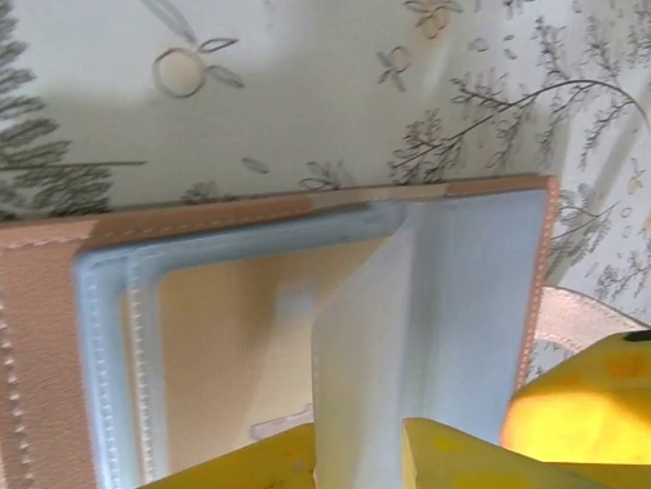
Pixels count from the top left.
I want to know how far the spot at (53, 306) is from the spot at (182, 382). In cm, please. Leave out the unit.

2.6

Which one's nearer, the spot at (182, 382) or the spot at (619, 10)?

spot at (182, 382)

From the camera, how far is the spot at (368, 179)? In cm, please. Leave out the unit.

11.9

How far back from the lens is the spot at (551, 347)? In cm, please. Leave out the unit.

20.5

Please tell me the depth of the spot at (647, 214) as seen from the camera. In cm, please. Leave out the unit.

23.8

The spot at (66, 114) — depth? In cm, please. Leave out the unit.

7.8

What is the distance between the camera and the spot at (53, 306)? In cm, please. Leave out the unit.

8.0

